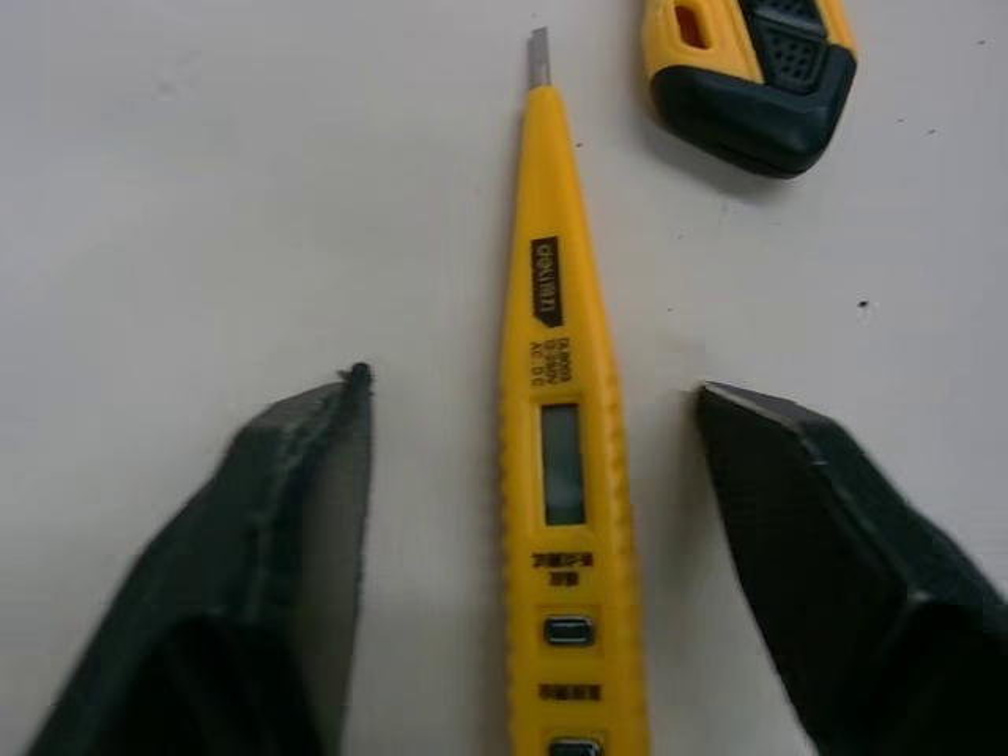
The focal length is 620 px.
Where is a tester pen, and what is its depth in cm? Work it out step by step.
Pixel: (563, 473)
Endpoints: (501, 395), (619, 391)
Size in pixels = √((619 - 501)² + (395 - 391)²) = 118 px
Real size ≈ 1.8 cm
Distance = focal length · real size / size in pixels = 620 · 1.8 / 118 = 9.5 cm
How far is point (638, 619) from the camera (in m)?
0.085
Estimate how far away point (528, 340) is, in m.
0.098
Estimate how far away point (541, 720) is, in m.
0.082
